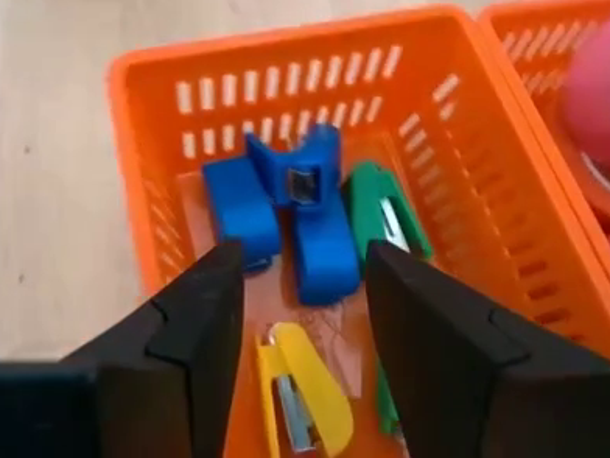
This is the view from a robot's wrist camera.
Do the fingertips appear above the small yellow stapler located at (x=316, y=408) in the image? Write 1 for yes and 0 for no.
1

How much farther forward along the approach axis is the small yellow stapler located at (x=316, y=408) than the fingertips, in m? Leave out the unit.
0.019

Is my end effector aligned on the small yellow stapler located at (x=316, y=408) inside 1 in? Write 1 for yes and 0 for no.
0

